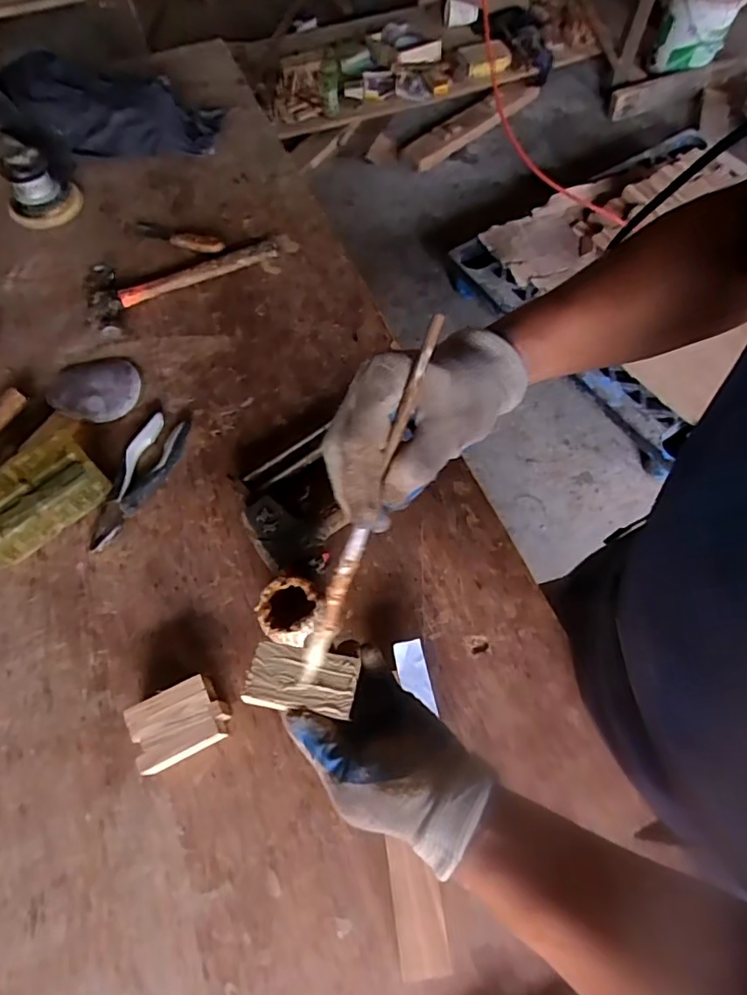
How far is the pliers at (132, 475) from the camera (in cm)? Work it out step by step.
Edges: (186, 413), (90, 551)
Physical size across the view ≈ 21.5 cm
Apparent size = sqrt((186 - 90)^2 + (551 - 413)^2) = 168 px
Focal length ≈ 550 px
Depth = focal length * physical size / apparent size = 550 * 21.5 / 168 = 70.4 cm
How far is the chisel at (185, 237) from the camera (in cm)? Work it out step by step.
Edges: (137, 232), (226, 246)
Physical size across the view ≈ 14.3 cm
Apparent size = sqrt((226 - 137)^2 + (246 - 232)^2) = 90 px
Depth = focal length * physical size / apparent size = 550 * 14.3 / 90 = 87.4 cm
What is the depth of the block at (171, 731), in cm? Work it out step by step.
Edges: (135, 762), (230, 713)
Physical size across the view ≈ 11.0 cm
Apparent size = sqrt((230 - 135)^2 + (762 - 713)^2) = 107 px
Depth = focal length * physical size / apparent size = 550 * 11.0 / 107 = 56.5 cm
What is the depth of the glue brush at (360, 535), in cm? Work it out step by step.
Edges: (442, 315), (303, 683)
Physical size across the view ≈ 26.1 cm
Apparent size = sqrt((442 - 303)^2 + (683 - 315)^2) = 393 px
Depth = focal length * physical size / apparent size = 550 * 26.1 / 393 = 36.5 cm
